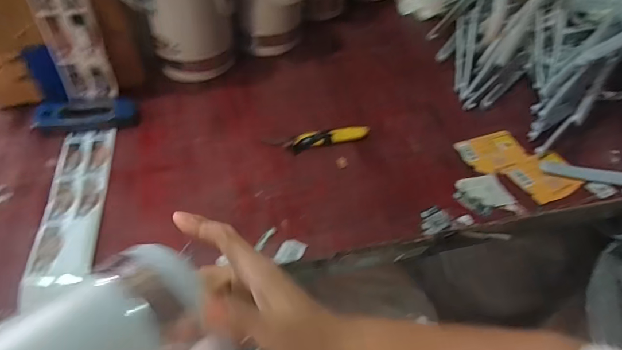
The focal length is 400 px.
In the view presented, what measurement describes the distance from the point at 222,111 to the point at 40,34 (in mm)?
268

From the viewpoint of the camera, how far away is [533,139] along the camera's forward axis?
0.618 m

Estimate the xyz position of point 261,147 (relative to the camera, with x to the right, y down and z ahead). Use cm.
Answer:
(-7.4, -4.1, 59.3)

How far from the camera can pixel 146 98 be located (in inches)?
26.18

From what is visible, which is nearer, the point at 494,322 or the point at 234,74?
the point at 234,74

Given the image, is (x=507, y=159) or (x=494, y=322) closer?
(x=507, y=159)

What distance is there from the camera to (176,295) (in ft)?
0.956

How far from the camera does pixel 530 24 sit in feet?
2.258

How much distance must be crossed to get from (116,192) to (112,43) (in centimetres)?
22.7

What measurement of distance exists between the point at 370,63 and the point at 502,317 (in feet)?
2.287

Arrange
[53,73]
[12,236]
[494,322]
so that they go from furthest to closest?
[494,322] > [53,73] > [12,236]

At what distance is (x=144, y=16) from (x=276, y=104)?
0.765 ft

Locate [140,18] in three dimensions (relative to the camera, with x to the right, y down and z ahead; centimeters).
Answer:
(-25.0, -23.0, 58.2)

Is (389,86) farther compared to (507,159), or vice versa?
(389,86)

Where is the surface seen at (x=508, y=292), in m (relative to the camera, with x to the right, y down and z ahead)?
(0.472, 0.280, 0.946)

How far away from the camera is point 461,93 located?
0.678 meters

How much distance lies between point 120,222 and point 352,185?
12.10 inches

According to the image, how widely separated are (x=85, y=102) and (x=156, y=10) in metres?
0.184

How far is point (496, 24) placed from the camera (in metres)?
0.705

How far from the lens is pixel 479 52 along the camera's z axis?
2.376ft

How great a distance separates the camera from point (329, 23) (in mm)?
850

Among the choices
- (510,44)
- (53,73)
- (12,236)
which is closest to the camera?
(12,236)

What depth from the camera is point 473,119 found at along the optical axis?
66.3 cm
